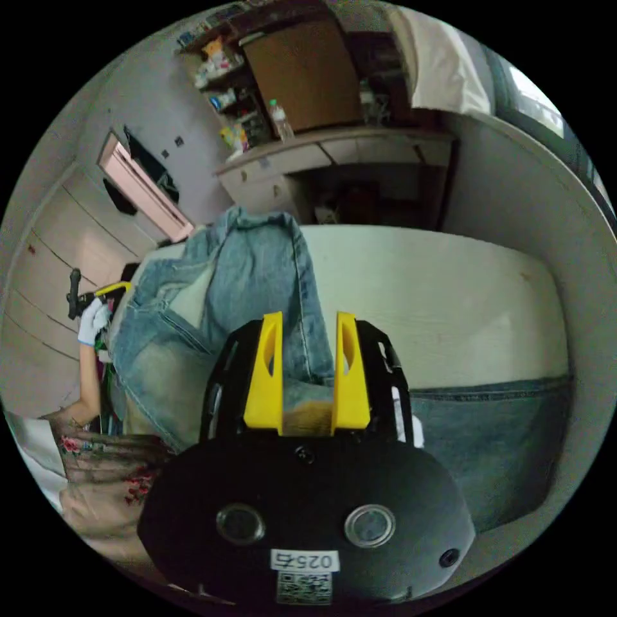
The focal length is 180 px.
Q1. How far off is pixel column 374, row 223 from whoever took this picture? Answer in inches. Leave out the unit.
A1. 49.3

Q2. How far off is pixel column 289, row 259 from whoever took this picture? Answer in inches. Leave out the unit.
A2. 11.3

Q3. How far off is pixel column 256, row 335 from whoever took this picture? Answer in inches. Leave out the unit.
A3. 3.7

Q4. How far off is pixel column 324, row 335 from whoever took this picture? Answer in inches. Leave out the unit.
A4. 8.8

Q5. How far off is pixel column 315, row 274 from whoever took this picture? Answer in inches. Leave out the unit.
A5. 10.6

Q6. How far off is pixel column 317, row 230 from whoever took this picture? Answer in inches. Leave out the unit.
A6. 12.1

